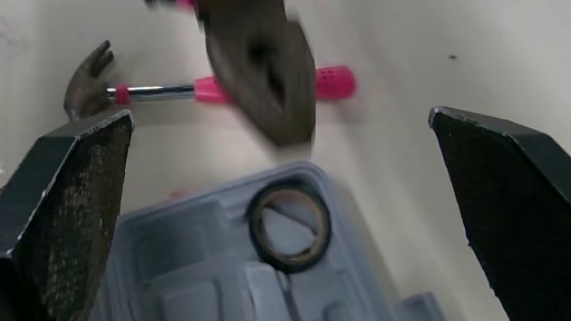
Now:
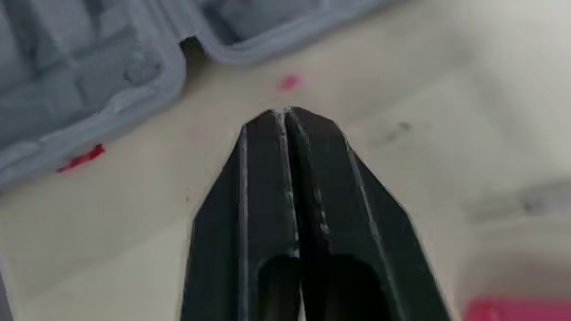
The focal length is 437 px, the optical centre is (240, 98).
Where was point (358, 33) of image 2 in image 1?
out of view
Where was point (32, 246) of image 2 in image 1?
out of view
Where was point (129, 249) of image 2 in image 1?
out of view
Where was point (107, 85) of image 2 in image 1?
out of view
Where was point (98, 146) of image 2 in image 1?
out of view
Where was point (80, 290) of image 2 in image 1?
out of view
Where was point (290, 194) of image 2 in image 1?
on the gripper
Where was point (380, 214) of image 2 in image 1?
on the gripper
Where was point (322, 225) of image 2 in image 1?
on the gripper
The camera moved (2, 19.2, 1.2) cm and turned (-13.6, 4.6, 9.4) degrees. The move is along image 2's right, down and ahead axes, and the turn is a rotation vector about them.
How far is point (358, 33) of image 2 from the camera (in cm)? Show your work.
Match in image 1: out of view, so can't triangulate
Depth ~ 18.1 cm
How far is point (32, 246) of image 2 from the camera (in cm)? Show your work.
Match in image 1: out of view, so can't triangulate
Depth ~ 14.8 cm
